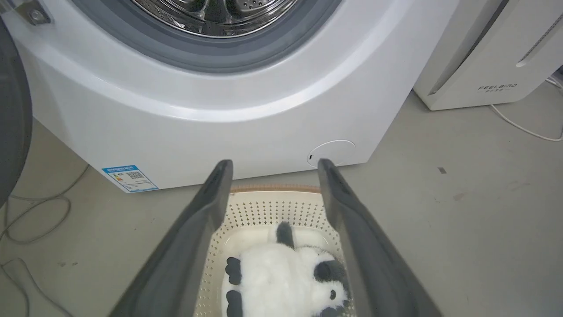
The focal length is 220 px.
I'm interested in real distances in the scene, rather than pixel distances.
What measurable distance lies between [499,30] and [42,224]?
1.21 m

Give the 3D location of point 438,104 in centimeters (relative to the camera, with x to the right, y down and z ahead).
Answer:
(52.2, -16.0, 68.9)

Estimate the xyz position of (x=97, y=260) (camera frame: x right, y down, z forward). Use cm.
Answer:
(-39.8, 23.5, 45.5)

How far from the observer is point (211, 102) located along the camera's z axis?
35.9 centimetres

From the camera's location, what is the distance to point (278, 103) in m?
0.37

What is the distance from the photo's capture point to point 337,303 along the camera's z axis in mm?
336

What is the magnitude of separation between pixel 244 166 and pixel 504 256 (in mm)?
608

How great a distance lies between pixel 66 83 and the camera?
0.28 m

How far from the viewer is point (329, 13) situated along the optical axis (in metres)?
0.28

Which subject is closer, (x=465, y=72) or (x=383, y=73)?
(x=383, y=73)

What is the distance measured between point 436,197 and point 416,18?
447 mm

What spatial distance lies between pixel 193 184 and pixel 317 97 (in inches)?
14.14

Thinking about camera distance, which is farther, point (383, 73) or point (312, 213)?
point (312, 213)

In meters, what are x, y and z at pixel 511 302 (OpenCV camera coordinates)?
(0.459, 0.294, 0.385)

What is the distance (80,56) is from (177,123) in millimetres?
148

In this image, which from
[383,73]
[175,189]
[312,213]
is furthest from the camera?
[175,189]

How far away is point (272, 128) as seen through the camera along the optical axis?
1.320 ft

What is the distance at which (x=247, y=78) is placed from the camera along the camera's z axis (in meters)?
0.33

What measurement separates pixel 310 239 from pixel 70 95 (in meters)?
0.48

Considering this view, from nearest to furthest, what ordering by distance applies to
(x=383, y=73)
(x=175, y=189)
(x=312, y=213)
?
1. (x=383, y=73)
2. (x=312, y=213)
3. (x=175, y=189)

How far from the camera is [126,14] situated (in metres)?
0.27

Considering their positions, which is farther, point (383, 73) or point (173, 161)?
point (173, 161)

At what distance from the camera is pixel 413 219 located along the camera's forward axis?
0.50 m
